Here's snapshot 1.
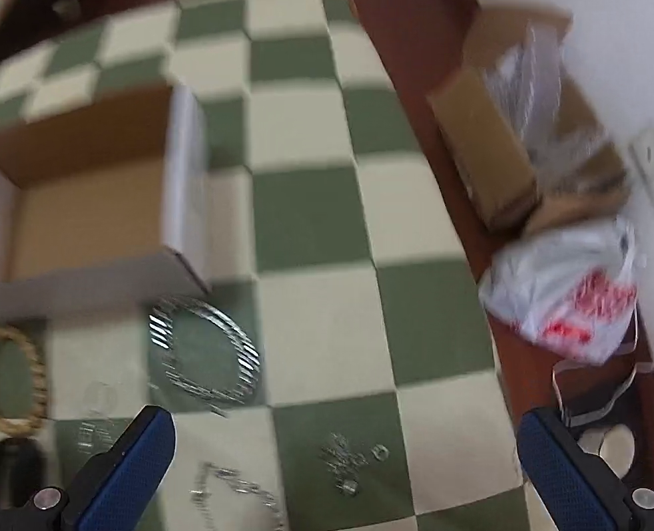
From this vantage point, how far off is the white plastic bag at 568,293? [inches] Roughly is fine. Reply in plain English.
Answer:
Somewhere near 22 inches.
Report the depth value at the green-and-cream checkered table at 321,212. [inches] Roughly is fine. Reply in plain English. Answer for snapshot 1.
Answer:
The camera is 11 inches from the green-and-cream checkered table at 321,212.
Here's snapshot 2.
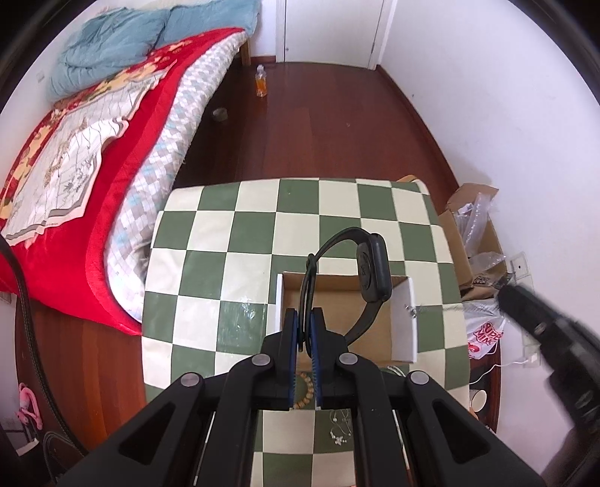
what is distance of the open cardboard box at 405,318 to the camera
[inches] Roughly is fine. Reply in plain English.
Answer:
I'd say 11 inches.
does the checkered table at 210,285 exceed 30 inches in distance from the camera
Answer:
no
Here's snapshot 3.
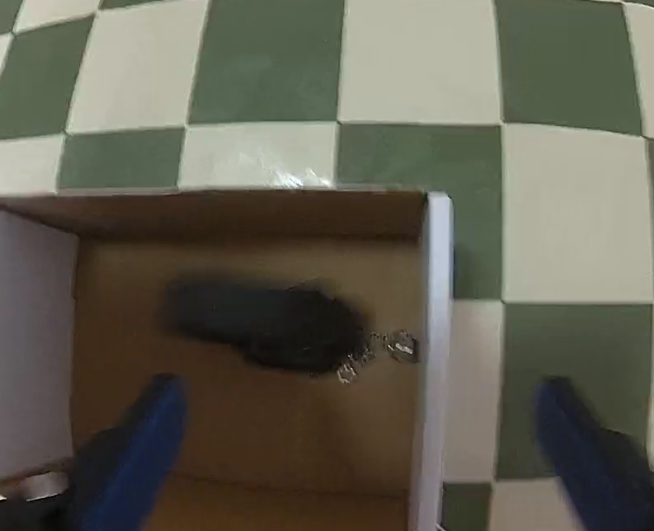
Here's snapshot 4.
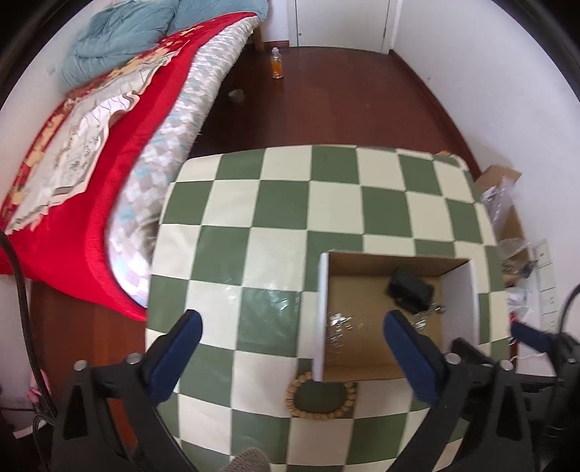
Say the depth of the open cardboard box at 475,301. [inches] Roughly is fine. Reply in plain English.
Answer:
That's 7 inches.
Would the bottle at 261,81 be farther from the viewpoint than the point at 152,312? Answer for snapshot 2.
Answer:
yes
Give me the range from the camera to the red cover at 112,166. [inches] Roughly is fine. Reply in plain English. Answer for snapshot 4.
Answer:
Looks like 12 inches.
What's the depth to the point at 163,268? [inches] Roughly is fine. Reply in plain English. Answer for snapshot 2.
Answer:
It's 13 inches away.
